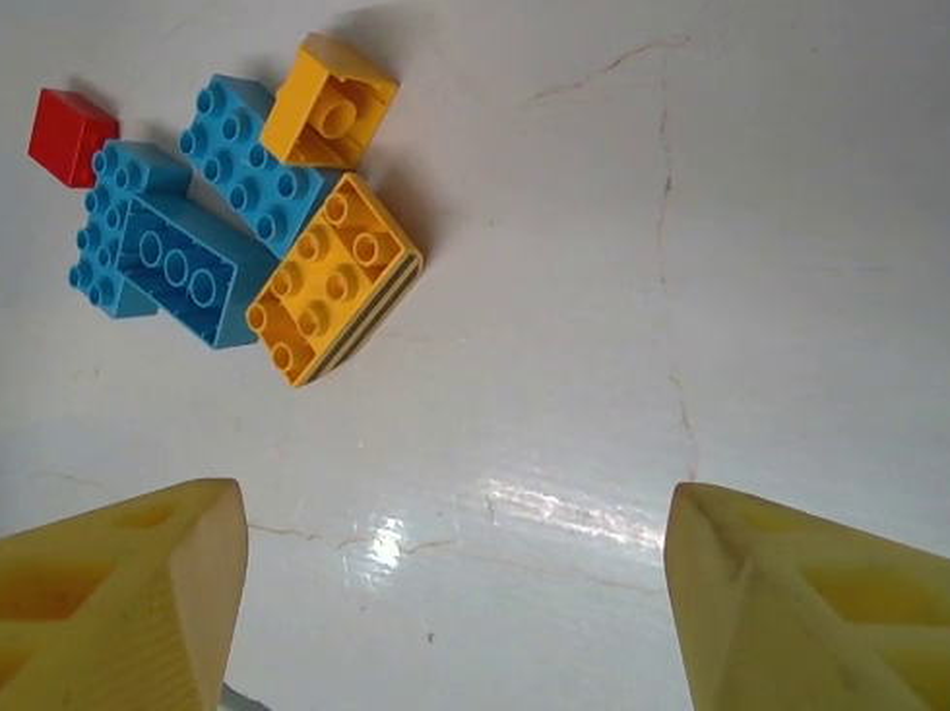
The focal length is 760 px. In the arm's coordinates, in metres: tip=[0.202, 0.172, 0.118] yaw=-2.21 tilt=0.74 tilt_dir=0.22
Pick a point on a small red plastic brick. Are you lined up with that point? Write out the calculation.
Small red plastic brick: pixel (72, 128)
Where the gripper would land if lowered vertically: (707, 385)
Gap right in the image: about -0.253 m
Gap up in the image: about 0.079 m
Image right, in the arm's axes = (cos(yaw), sin(yaw)) = (cos(-2.21), sin(-2.21)) = (-0.597, -0.803)
Image up, in the arm's axes = (-sin(yaw), cos(yaw)) = (0.803, -0.597)
Move = gap right * image right + gap up * image up = -0.253 * (-0.597, -0.803) + 0.079 * (0.803, -0.597) = (0.214, 0.156) m
Goal = tip + move = (0.202, 0.172) + (0.214, 0.156) = (0.416, 0.328) m
Distance to move = sqrt(0.214^2 + 0.156^2) = 0.265 m
Lined up (within 0.02 m)? 0.265 >= 0.02, so no
